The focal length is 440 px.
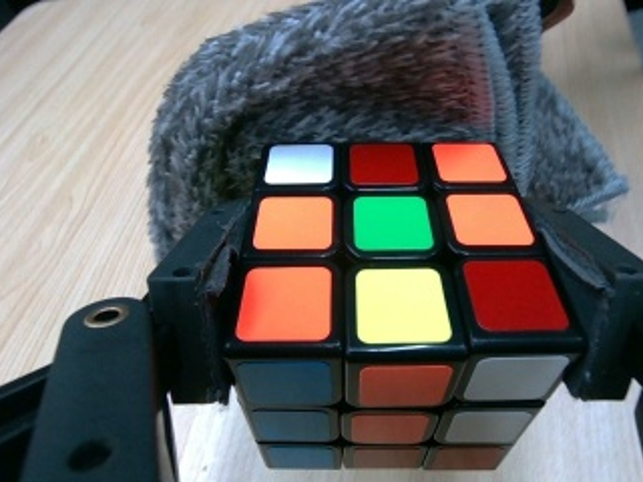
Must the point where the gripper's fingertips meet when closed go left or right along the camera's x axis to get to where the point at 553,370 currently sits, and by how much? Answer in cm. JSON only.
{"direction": "right", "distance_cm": 2.2}

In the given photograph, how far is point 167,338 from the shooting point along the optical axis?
0.246 feet

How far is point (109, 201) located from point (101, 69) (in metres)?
0.176

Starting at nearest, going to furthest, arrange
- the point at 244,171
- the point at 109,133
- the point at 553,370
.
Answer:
the point at 553,370 → the point at 244,171 → the point at 109,133

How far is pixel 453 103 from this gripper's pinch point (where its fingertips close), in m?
0.042

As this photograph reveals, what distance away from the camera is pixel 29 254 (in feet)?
0.918

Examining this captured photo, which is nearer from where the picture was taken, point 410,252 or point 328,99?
point 410,252

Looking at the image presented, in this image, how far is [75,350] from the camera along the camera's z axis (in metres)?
0.066

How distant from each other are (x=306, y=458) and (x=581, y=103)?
24.6cm

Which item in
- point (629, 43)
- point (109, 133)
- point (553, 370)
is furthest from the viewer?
point (109, 133)

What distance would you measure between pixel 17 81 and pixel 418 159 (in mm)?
458

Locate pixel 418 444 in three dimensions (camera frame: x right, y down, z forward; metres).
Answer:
(0.021, 0.044, 0.093)

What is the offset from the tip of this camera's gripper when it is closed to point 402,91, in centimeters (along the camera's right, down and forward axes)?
(0.3, -4.1, 0.2)

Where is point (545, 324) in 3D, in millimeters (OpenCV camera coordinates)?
(39, 14, 72)

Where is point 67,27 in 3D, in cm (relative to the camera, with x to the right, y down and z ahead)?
(-26.1, -22.1, 47.0)

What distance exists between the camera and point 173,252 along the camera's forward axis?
8.3cm

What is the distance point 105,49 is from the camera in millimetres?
420

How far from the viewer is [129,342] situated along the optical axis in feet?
0.220

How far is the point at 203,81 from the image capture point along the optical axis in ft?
0.366

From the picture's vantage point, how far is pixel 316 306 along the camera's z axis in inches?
3.08

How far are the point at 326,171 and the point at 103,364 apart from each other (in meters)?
0.059

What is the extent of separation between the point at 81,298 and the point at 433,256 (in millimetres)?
226

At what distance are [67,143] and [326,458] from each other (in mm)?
333

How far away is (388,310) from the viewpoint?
7.7 centimetres

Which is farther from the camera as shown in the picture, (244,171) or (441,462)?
(244,171)

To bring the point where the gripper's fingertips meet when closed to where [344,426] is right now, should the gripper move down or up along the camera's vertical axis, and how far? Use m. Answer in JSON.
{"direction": "down", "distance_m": 0.036}
